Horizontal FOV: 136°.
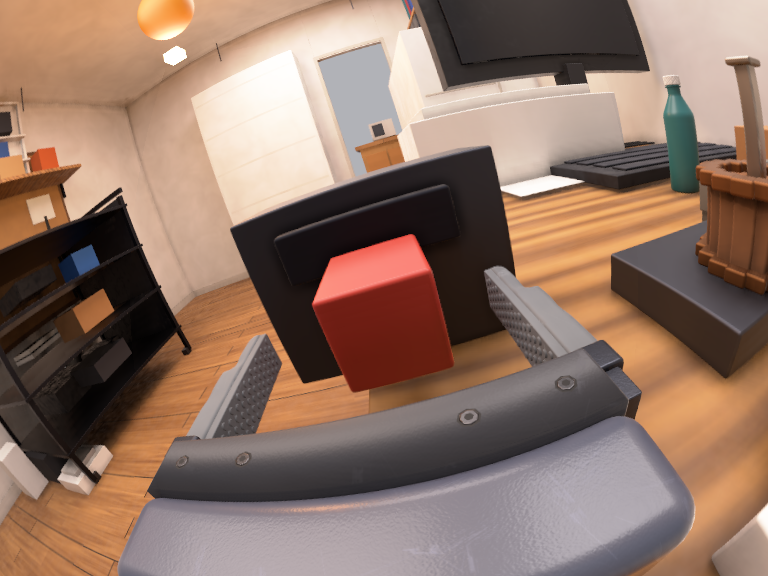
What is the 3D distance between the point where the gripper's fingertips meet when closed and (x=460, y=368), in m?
0.07

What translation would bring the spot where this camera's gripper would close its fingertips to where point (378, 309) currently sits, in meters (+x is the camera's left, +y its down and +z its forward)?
(-0.002, -0.008, -0.040)

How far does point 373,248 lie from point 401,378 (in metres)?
0.06

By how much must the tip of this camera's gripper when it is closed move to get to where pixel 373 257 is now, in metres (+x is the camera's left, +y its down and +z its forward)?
(0.001, -0.029, -0.013)

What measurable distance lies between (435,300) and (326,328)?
4.1 cm

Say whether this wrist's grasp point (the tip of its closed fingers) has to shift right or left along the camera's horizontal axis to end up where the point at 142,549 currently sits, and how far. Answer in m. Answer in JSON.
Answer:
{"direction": "left", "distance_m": 0.046}

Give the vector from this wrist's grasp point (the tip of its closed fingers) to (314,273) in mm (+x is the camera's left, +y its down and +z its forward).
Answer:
(35, -24, 23)

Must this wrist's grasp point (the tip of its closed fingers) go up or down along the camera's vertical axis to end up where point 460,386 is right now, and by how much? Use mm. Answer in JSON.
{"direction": "down", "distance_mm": 40}

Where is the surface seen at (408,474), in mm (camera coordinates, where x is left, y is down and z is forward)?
(-4, 32, 49)

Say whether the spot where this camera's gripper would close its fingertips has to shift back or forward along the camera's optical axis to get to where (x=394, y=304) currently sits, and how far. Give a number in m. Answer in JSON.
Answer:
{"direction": "back", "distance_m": 0.040}

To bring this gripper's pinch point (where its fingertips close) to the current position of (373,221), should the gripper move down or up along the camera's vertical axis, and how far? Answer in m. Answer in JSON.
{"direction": "up", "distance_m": 0.051}

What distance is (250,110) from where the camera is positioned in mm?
2883

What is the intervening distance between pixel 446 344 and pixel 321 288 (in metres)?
0.05

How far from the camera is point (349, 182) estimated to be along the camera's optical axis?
17.1 cm

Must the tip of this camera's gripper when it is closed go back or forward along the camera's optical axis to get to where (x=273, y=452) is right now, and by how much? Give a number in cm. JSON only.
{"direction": "back", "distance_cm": 9.3}

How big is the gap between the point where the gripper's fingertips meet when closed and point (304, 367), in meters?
0.09

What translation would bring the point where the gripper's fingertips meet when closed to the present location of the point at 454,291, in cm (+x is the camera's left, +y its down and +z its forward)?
(-4.7, -1.4, 4.0)

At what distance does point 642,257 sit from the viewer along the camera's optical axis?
0.17m

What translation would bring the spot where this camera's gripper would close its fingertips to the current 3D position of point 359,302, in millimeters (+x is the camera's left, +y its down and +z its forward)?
(5, -11, -41)

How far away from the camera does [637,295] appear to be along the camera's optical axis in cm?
17.0
